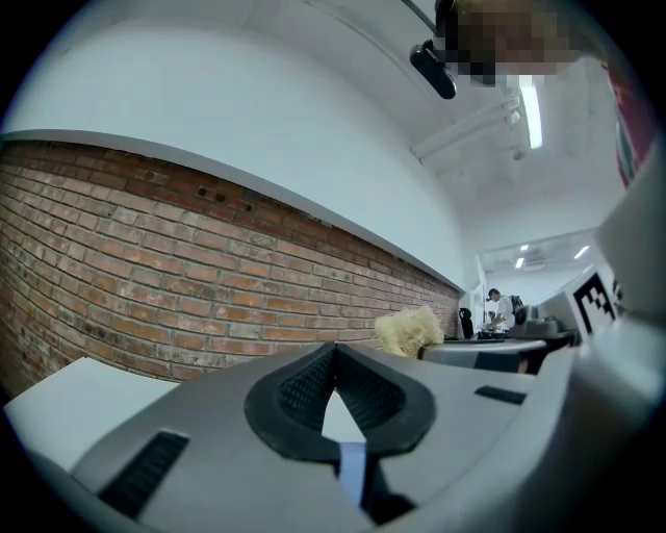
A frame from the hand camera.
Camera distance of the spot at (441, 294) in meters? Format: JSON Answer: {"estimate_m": 1.69}
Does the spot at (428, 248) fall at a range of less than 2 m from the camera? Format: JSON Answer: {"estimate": true}
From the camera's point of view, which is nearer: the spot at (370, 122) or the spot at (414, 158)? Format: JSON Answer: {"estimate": "spot at (370, 122)"}
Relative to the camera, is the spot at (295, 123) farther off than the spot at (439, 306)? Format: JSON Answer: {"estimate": false}
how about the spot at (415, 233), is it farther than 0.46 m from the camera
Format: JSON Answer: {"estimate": true}
